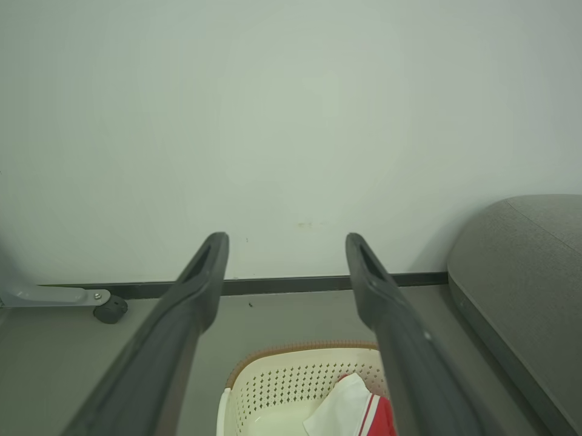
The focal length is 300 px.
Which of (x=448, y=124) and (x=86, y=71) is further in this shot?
(x=448, y=124)

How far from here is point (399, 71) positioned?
0.49 meters

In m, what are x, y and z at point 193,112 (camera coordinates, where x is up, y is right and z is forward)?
(0.170, -0.157, 0.473)

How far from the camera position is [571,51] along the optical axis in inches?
20.25

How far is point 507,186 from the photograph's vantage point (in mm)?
655

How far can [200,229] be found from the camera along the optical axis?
1.932 ft

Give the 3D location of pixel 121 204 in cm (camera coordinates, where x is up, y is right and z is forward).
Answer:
(2.4, -31.4, 53.2)

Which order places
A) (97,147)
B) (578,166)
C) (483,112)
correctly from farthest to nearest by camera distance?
(578,166) > (483,112) > (97,147)

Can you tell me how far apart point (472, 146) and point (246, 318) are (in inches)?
23.52

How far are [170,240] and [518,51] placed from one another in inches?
28.63

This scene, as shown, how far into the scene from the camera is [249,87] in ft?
1.54

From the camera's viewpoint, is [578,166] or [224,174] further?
[578,166]

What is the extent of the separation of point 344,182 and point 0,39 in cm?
57.7

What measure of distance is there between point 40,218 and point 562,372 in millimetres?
934

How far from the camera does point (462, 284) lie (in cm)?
65.2

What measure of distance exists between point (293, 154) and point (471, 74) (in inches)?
13.41

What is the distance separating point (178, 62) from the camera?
43.2 cm

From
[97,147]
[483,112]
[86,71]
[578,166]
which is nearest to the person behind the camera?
[86,71]

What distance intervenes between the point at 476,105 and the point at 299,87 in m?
0.34

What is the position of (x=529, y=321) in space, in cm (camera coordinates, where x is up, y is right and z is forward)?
(-18.3, 42.3, 50.0)

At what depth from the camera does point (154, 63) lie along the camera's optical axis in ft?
1.40

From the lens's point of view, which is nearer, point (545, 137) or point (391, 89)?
point (391, 89)

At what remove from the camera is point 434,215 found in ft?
2.21
